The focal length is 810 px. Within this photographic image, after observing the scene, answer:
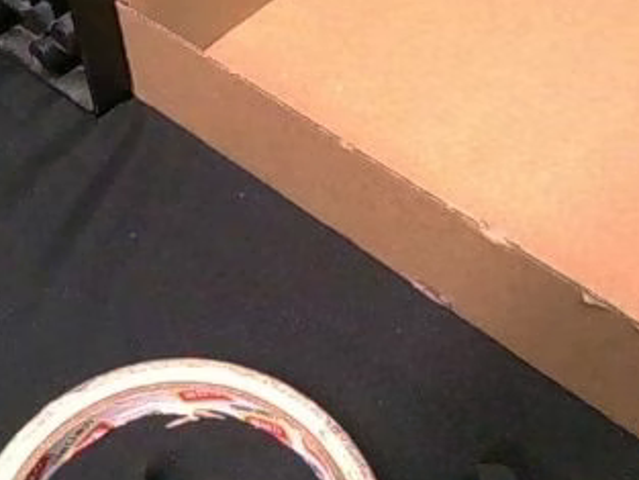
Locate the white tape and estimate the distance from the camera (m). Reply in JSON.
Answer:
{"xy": [64, 444], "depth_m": 0.185}

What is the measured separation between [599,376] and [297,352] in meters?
0.072

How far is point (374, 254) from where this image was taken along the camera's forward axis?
0.719 ft

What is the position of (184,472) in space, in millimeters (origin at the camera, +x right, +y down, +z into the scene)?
(-31, 54, 184)

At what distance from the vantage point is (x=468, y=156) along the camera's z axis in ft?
0.802

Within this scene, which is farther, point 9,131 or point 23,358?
point 9,131

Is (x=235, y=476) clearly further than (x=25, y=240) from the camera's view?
No

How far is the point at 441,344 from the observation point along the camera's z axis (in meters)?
0.206

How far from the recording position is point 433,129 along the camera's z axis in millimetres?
251

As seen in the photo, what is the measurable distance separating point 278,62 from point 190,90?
0.046 meters

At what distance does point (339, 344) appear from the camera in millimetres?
205

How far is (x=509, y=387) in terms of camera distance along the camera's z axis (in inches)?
7.85

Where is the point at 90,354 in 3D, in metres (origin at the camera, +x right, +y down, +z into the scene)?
(-0.058, 0.029, 0.201)

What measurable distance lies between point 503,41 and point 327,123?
71mm

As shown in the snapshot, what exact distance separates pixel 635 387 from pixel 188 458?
0.102 metres

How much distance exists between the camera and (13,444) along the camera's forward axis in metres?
0.182

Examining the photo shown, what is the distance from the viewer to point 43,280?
0.701ft

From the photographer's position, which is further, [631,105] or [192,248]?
[631,105]
